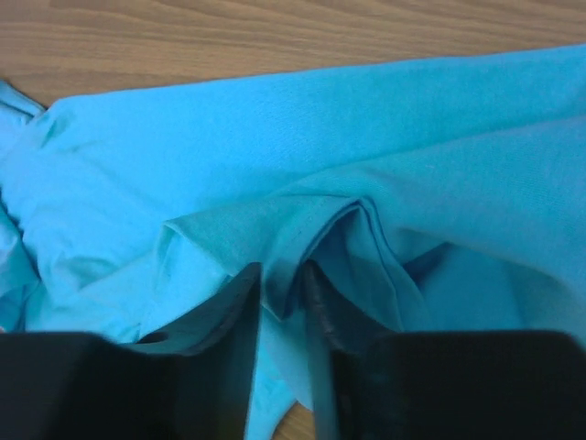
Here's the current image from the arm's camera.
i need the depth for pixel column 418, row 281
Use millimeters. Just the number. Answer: 149
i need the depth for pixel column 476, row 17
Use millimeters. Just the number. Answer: 129
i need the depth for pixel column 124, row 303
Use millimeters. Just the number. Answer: 249
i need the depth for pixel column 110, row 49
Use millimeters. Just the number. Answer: 232
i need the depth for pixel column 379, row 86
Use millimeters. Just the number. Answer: 148
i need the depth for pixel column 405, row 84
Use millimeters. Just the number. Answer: 143
